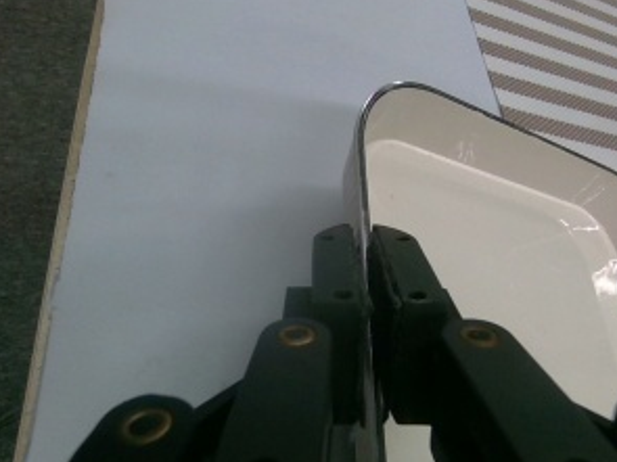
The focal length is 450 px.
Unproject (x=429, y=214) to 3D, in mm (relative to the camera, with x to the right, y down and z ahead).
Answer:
(46, -6, 170)

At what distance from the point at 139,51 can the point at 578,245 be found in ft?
0.636

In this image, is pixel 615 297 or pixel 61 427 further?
pixel 615 297

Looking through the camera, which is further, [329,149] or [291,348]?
[329,149]

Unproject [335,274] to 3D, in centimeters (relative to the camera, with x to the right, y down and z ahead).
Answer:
(0.5, 0.9, 8.9)

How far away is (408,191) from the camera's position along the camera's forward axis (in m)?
0.170

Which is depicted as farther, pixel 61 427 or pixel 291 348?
pixel 61 427

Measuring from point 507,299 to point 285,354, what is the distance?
0.128 m

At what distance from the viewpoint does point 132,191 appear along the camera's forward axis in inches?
5.21

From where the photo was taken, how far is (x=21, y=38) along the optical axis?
0.865m

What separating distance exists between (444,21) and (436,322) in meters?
0.202

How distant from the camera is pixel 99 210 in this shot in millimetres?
127

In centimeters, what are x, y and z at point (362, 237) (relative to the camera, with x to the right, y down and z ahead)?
(1.3, 0.1, 10.6)

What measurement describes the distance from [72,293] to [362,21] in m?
0.167

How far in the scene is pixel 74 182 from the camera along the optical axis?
0.130 m

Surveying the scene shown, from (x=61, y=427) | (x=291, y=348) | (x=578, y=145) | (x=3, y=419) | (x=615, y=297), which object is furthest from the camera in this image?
(x=3, y=419)

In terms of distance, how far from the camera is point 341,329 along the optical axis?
0.080 meters

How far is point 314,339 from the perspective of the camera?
0.071 metres

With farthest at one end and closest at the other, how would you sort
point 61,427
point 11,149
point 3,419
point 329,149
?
point 11,149 > point 3,419 > point 329,149 > point 61,427

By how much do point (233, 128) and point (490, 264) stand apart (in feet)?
0.355

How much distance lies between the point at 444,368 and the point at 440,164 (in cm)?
12.7

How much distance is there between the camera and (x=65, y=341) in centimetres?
11.0

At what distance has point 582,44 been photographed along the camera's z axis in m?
0.278
